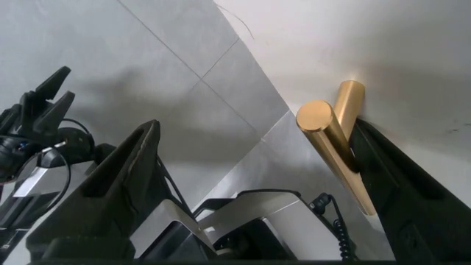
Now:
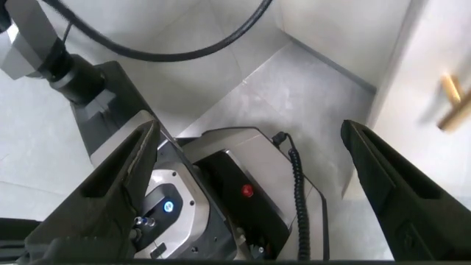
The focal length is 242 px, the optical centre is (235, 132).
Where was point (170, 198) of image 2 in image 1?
out of view
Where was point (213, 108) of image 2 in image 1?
[233, 168]
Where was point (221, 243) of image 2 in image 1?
out of view
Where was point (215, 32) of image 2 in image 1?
[217, 106]
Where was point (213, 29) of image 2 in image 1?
[214, 105]
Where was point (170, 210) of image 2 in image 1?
out of view
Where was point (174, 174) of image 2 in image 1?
out of view
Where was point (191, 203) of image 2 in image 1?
out of view
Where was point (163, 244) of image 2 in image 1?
out of view
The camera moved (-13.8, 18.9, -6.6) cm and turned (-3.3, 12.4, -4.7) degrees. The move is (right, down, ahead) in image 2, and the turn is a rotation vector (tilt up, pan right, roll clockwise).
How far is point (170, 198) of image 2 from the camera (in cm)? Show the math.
Same point in image 1: out of view, so can't triangulate
Estimated depth ≈ 37.5 cm
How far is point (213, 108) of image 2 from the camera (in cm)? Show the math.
Same point in image 1: (233, 168)
Lens distortion: small
Corrected for the turn = (233, 168) rotated by (3.3, -12.4, 4.7) degrees = (177, 152)
Disparity in y = 152 - 108 = 44 px
Pixels from centre = 152 - 132 = 20 px
Depth = (focal length · move down - pixels from centre · move ahead) / disparity = (242 · 18.9 - 20 · (-6.6)) / 44 = (4573.8 - (-132)) / 44 = 4705.8 / 44 = 107.0 cm
